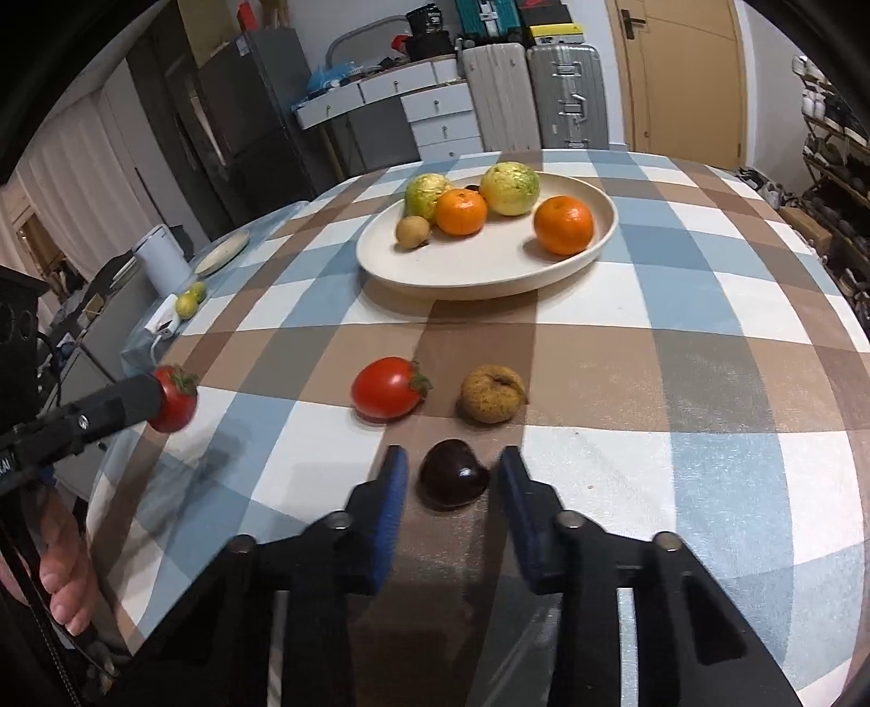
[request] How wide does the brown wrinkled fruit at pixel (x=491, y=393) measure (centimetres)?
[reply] 2.8 cm.
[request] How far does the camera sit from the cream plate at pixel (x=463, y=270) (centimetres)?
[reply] 23.0 cm.
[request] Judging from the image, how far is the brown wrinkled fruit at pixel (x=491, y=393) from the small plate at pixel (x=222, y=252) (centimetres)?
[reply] 100.2 cm.
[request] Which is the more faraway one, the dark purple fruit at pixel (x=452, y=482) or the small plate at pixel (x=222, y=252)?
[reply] The small plate.
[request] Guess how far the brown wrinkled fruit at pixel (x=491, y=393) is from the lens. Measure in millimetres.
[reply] 137 mm.
